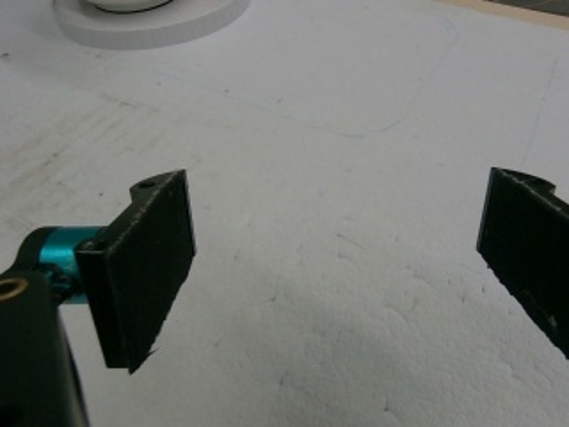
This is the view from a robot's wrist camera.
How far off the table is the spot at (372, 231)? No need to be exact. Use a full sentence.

Relative to the table, the height of the spot at (372, 231) is 0 cm.

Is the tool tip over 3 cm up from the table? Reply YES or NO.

YES

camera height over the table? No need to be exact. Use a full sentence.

The camera is 14 cm above the table.

